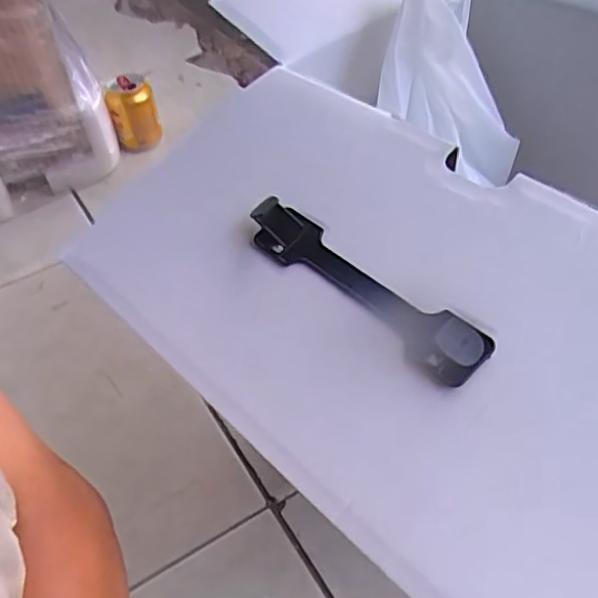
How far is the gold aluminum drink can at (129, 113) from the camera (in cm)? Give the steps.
Edges: (122, 74), (143, 151)
Physical span ≈ 11.0 cm
Span in pixels = √((143 − 122)² + (151 − 74)²) = 80 px
Focal length ≈ 630 px
Depth = focal length × physical span / span in pixels = 630 × 11.0 / 80 = 86.6 cm
